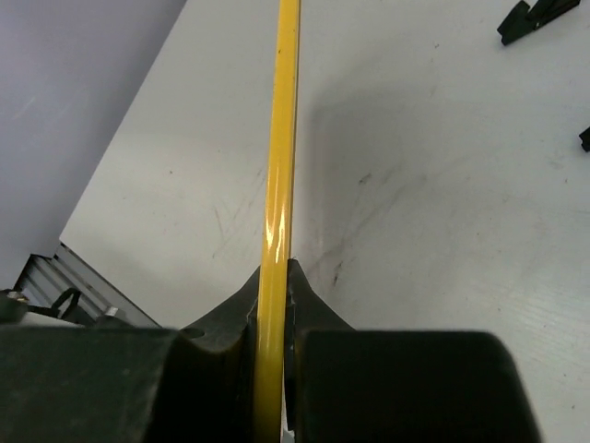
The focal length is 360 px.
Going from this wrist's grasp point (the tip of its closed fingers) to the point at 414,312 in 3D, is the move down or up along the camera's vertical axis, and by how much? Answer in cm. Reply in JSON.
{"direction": "down", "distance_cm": 6.2}

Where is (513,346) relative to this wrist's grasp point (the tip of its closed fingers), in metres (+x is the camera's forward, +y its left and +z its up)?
(0.135, -0.180, -0.079)

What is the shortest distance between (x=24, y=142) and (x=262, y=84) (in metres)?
0.494

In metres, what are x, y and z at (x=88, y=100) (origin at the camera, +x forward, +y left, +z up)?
(0.752, 0.436, 0.267)

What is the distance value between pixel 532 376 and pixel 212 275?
14.18 inches

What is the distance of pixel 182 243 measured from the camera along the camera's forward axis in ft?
1.749

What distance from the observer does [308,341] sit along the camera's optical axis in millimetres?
34

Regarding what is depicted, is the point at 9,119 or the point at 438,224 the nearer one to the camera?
the point at 438,224

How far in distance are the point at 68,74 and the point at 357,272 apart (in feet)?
2.337

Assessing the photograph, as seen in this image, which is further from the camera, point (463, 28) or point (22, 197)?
point (22, 197)

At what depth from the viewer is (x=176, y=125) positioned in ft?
2.125

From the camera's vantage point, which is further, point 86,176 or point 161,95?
point 86,176

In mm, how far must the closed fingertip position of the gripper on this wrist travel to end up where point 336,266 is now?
246

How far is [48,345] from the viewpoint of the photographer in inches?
1.30

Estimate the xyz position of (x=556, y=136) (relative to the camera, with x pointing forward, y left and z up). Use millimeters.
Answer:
(320, -234, 81)

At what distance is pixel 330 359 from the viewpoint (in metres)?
0.032

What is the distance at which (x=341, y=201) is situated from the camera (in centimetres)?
41.3

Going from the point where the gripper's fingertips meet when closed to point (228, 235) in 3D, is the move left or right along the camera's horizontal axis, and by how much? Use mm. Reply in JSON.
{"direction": "left", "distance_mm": 84}

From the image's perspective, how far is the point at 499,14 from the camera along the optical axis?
39.1cm

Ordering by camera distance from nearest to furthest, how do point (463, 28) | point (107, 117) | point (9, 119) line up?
point (463, 28) → point (9, 119) → point (107, 117)

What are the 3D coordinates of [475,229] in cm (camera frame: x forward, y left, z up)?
(32.9, -16.5, -0.2)

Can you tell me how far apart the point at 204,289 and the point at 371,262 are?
0.757ft

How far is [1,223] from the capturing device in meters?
0.698

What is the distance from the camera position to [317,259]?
404mm

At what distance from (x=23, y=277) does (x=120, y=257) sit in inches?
12.58

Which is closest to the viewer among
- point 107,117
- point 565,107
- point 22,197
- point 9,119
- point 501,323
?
point 501,323

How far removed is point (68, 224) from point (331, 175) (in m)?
0.600
